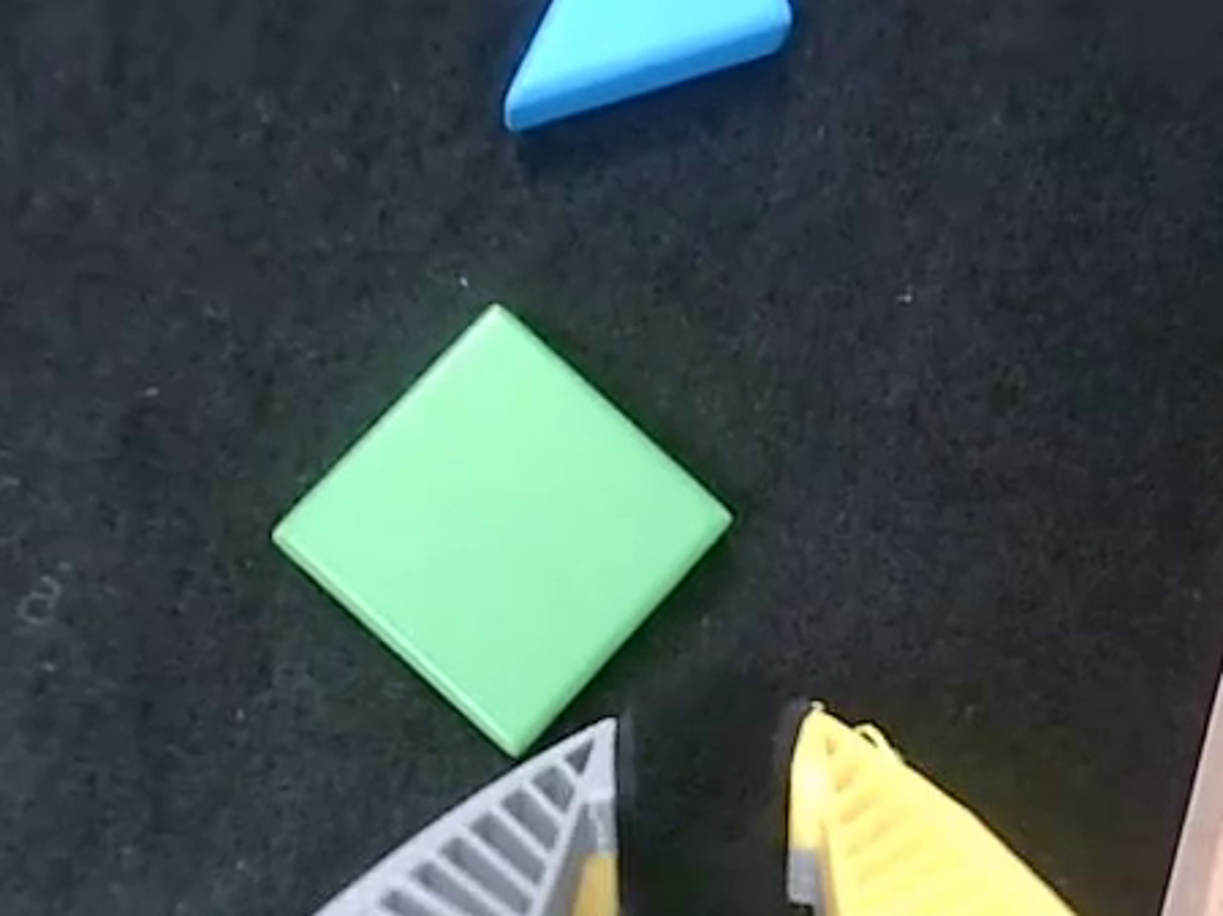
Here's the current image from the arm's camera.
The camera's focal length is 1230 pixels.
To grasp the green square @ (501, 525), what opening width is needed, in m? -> 0.035 m
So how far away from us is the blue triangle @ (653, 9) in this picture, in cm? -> 13.8 cm
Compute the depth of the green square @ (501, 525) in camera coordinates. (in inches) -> 5.1 in
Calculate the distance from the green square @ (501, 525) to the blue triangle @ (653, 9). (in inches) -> 2.4 in
